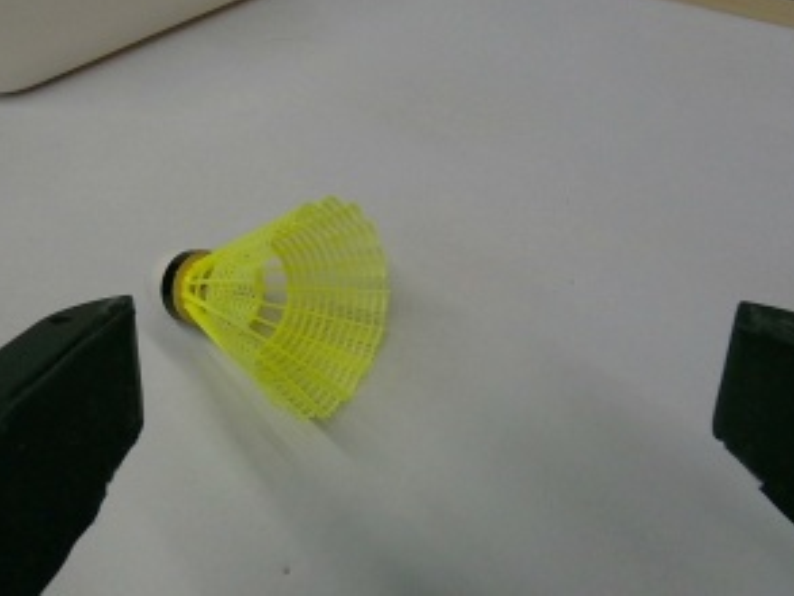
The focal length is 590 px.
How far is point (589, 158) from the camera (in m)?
0.256
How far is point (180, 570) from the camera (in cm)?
15.5
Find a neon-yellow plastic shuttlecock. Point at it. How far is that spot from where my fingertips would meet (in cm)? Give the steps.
Where the fingertips would meet: pixel (413, 316), depth ≈ 11.2 cm
Neon-yellow plastic shuttlecock: pixel (283, 293), depth ≈ 21.6 cm
Forward = object depth − fingertip depth = 21.6 − 11.2 = 10.4 cm
Right of the fingertips ≈ -3.9 cm
Down from the fingertips ≈ 0.0 cm
Distance = √(forward² + right² + down²) = √(10.4² + (-3.9)² + 0.0²) = 11.1 cm
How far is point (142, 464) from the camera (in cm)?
17.7
